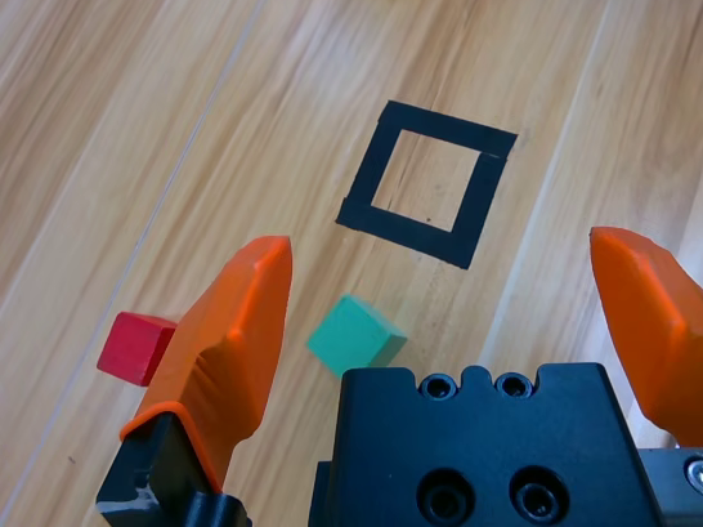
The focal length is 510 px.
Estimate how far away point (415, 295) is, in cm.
34.1
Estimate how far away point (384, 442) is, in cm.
7.3
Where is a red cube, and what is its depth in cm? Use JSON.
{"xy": [138, 339], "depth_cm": 33.7}
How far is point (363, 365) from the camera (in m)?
0.29
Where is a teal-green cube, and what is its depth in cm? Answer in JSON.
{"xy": [353, 339], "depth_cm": 30.1}
